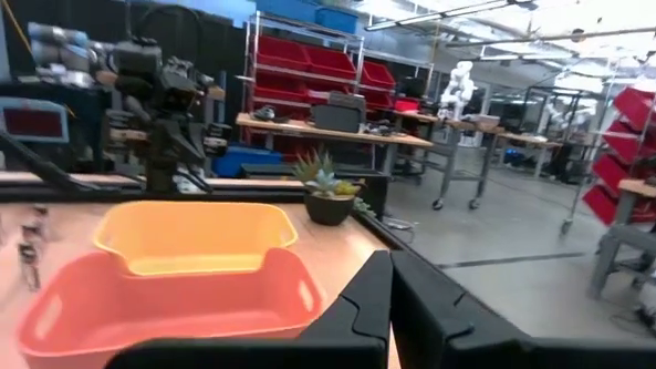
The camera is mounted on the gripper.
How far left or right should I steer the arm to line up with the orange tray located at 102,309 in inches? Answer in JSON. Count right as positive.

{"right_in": -9.4}

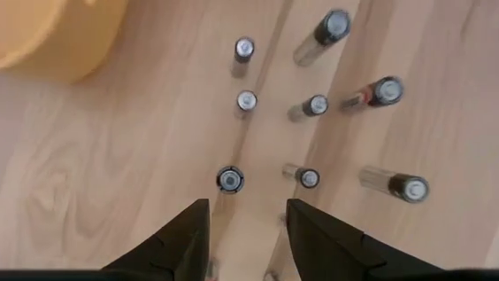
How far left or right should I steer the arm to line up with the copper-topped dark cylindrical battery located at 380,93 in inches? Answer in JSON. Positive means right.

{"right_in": 2.6}

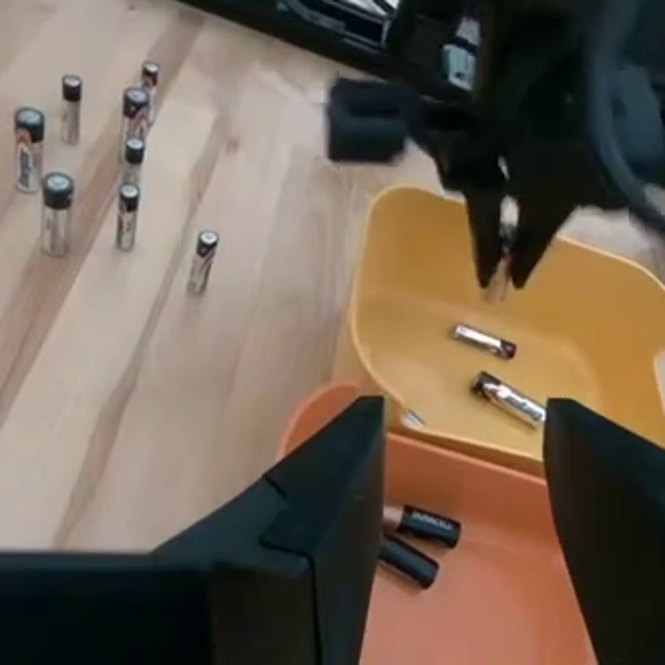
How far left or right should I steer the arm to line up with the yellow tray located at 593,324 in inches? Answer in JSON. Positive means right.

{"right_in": 4.3}

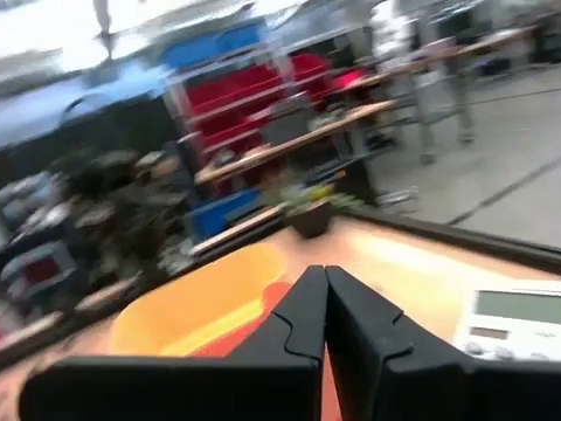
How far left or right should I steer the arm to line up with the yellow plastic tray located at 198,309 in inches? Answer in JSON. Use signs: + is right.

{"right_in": -5.2}

